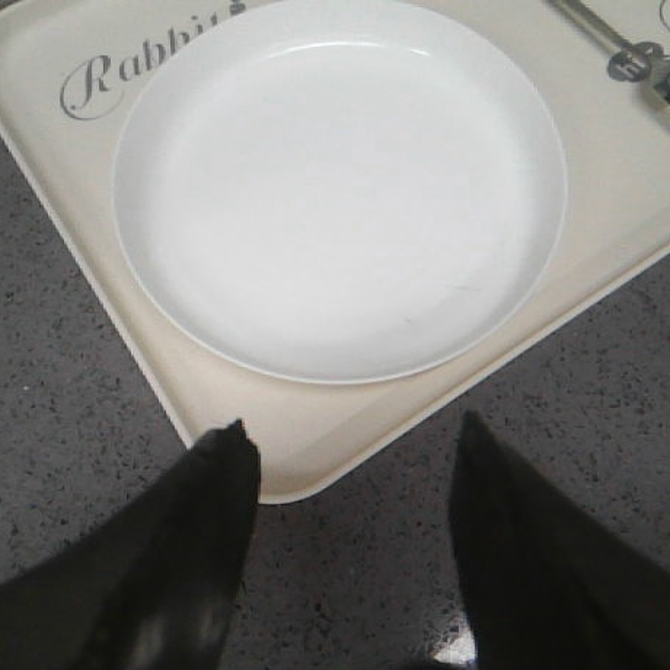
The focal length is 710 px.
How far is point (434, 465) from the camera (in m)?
0.266
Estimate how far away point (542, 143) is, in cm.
30.7
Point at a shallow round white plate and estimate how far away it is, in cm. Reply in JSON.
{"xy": [341, 171], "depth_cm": 31.3}
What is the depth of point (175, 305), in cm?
28.1
